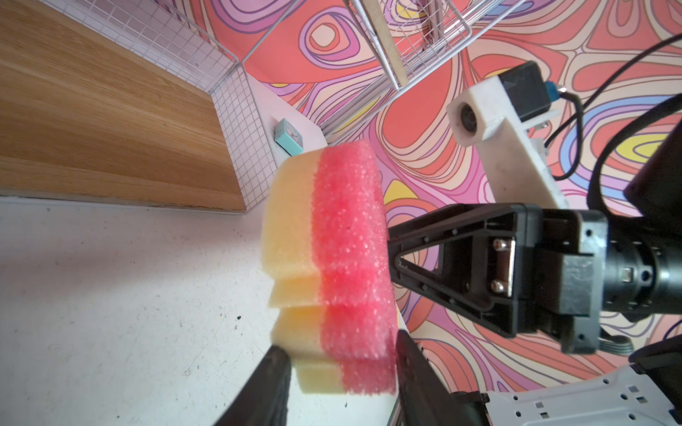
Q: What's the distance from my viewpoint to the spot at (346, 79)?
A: That's 741 mm.
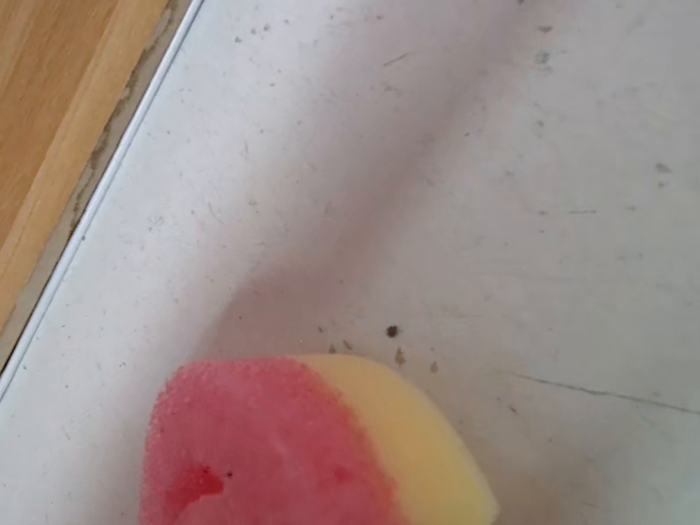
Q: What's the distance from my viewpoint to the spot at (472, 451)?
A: That's 148 mm.
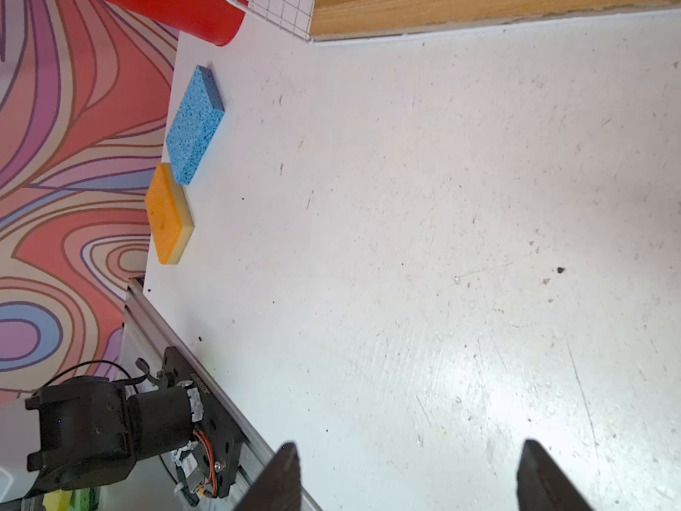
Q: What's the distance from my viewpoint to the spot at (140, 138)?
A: That's 676 mm.
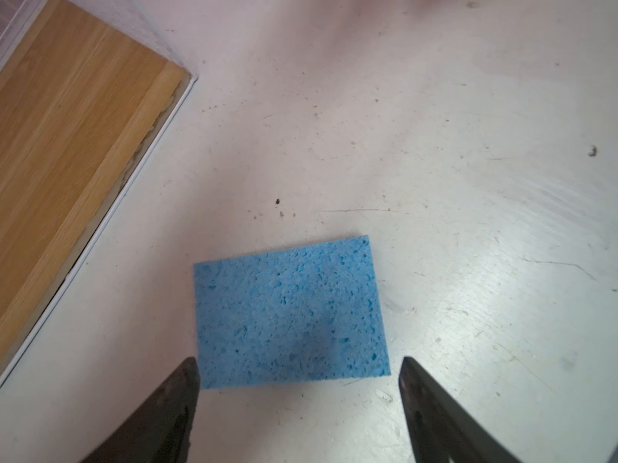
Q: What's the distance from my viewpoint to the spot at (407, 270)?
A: That's 172 mm.
